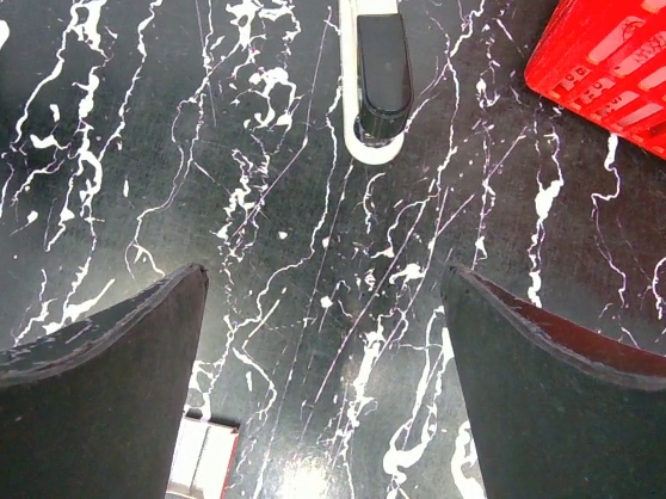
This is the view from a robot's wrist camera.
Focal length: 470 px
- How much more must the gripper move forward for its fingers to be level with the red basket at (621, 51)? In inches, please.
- Something like 4.8 in.
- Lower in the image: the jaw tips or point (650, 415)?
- Point (650, 415) is lower in the image.
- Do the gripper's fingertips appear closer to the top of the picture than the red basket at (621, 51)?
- No.
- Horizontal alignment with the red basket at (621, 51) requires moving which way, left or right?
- Right!
